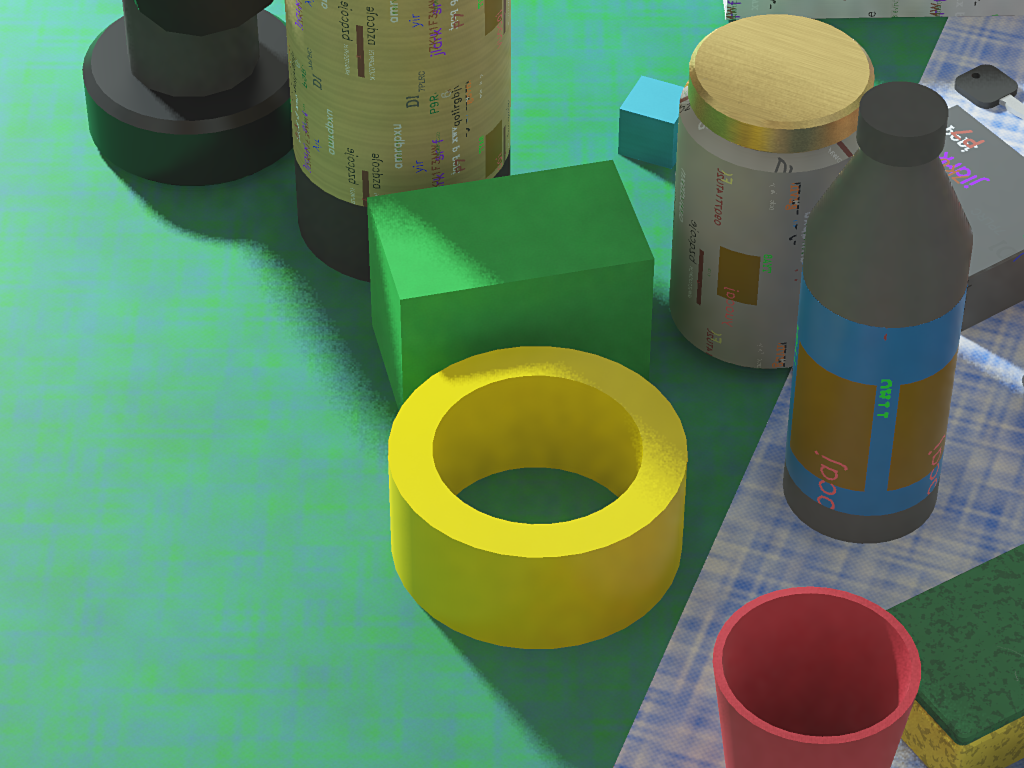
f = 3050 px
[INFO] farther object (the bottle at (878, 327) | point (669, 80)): point (669, 80)
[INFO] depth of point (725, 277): 116.4 centimeters
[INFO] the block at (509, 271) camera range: 114.0 centimeters
